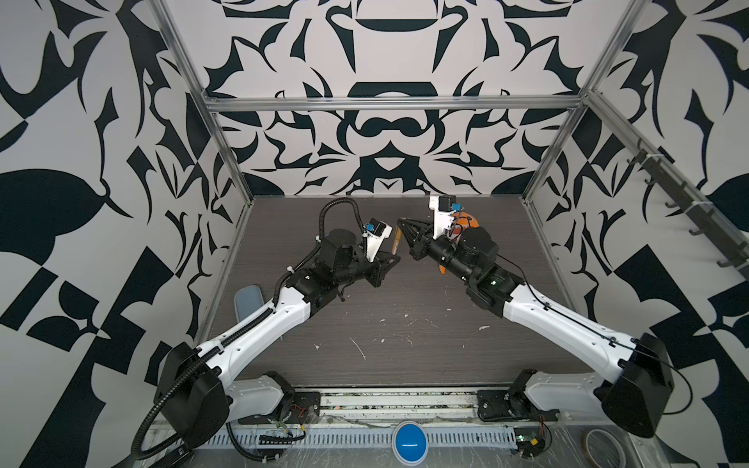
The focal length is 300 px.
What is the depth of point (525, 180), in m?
1.24
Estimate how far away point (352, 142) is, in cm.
110.5
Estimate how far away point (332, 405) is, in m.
0.76
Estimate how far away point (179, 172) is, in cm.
86.1
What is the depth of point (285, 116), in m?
1.02
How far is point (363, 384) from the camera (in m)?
0.79
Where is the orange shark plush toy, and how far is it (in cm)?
(464, 220), 104.3 cm
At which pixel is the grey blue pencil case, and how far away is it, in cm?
(244, 296), 92.4 cm
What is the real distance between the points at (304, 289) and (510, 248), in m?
0.86
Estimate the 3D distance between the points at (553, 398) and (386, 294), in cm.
50.6
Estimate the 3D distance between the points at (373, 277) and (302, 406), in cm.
39.1
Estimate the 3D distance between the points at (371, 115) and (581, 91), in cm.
68.1
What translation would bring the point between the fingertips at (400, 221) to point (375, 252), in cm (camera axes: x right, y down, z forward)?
-5.9, 7.0, -4.4
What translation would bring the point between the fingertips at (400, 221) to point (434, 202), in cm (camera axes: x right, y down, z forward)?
6.4, -3.8, -8.8
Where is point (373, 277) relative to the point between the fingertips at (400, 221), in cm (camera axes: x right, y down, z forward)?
-6.4, 12.7, -3.3
